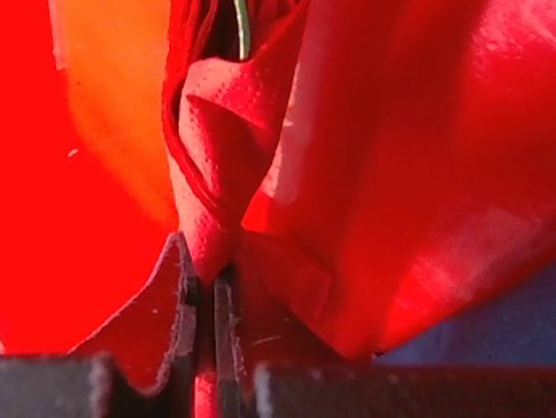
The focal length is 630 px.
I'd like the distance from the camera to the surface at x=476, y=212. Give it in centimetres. 13.2
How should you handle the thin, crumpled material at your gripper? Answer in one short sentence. Hold it gently and move slowly so it doesn't tear or snag.
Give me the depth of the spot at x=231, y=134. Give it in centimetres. 10.6
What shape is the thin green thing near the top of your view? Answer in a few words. A thin, slightly curved strip
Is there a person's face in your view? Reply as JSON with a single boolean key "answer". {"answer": false}
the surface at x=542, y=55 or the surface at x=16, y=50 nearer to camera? surface at x=542, y=55
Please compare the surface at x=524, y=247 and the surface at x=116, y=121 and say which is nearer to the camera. surface at x=524, y=247
